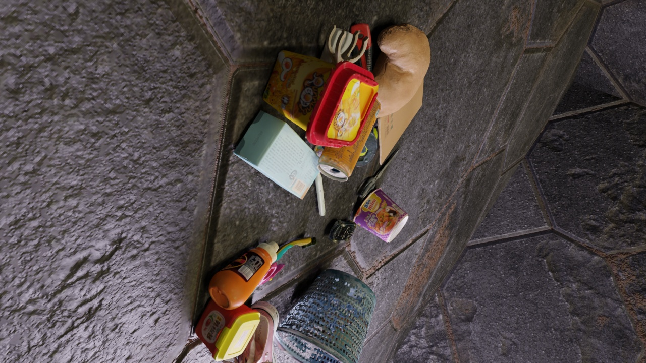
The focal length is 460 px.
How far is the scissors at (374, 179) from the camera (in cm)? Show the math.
Opposite edges: (400, 148), (357, 192)
True size parallel to the image plane ≈ 14.7 cm
Size in the image = √((400 - 357)² + (192 - 148)²) = 62 px
Depth = focal length × true size / size in the image = 460 × 14.7 / 62 = 109.1 cm
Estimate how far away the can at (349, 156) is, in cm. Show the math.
Opposite edges: (377, 99), (340, 181)
True size parallel to the image plane ≈ 14.9 cm
Size in the image = √((377 - 340)² + (181 - 99)²) = 90 px
Depth = focal length × true size / size in the image = 460 × 14.9 / 90 = 76.2 cm
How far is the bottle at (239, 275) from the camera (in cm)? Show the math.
Opposite edges: (273, 241), (219, 306)
True size parallel to the image plane ≈ 14.5 cm
Size in the image = √((273 - 219)² + (306 - 241)²) = 85 px
Depth = focal length × true size / size in the image = 460 × 14.5 / 85 = 78.5 cm
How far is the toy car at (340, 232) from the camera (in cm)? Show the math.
Opposite edges: (329, 230), (354, 230)
True size parallel to the image plane ≈ 5.7 cm
Size in the image = 354 - 329 = 25 px
Depth = focal length × true size / size in the image = 460 × 5.7 / 25 = 104.9 cm
